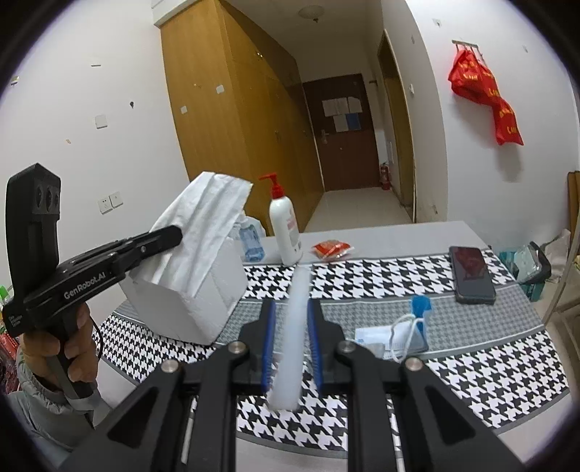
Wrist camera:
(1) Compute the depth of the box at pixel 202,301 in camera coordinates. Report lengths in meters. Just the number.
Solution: 0.306
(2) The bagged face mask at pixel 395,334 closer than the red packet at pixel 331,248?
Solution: Yes.
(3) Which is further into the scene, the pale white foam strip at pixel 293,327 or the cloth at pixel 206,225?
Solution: cloth
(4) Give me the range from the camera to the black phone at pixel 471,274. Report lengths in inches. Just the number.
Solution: 11.6
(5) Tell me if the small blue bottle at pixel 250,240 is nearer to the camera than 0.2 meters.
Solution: No.
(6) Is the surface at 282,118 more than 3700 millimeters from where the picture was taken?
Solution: No.
